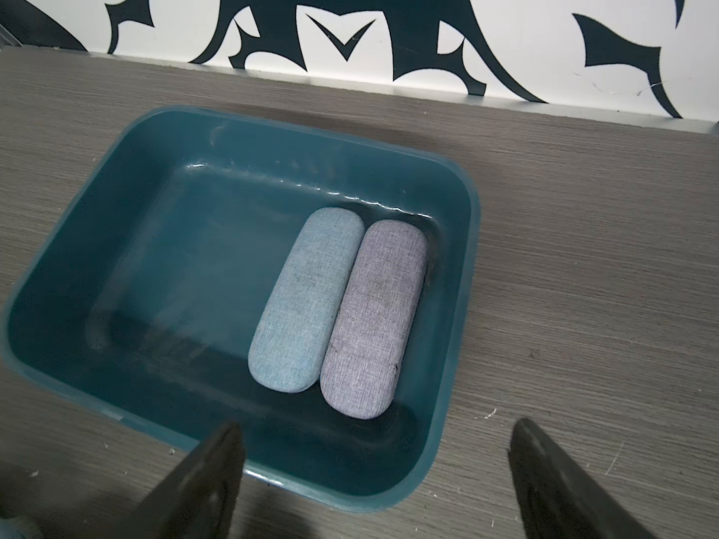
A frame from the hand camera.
required jaw opening for the lavender case at pixel (373,320) - 2.3in
the light blue case at pixel (306,299) / the lavender case at pixel (373,320) distance - 2.3in
distant one of the light blue case at pixel (306,299), the teal storage box - the teal storage box
